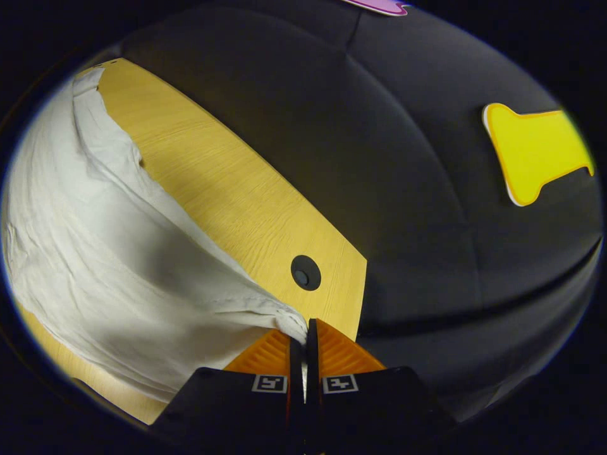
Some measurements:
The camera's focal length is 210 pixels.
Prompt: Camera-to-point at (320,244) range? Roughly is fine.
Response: ~335 millimetres

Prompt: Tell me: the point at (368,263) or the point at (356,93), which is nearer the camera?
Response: the point at (356,93)

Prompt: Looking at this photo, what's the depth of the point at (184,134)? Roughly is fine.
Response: ~239 millimetres

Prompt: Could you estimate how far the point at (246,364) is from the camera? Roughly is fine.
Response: ~74 millimetres

